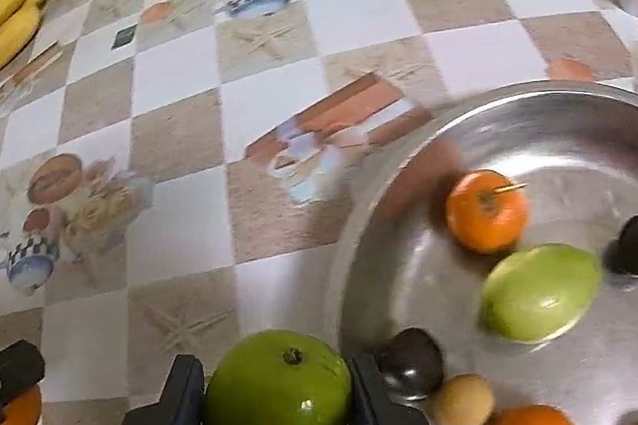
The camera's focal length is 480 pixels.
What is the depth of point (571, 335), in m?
0.180
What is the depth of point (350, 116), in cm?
25.6
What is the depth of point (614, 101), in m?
0.179
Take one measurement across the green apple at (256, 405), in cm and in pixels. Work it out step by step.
True span: about 3.2 cm
Edges: (205, 397), (347, 421)
Apparent span = sqrt((347 - 205)^2 + (421 - 397)^2) = 144 px
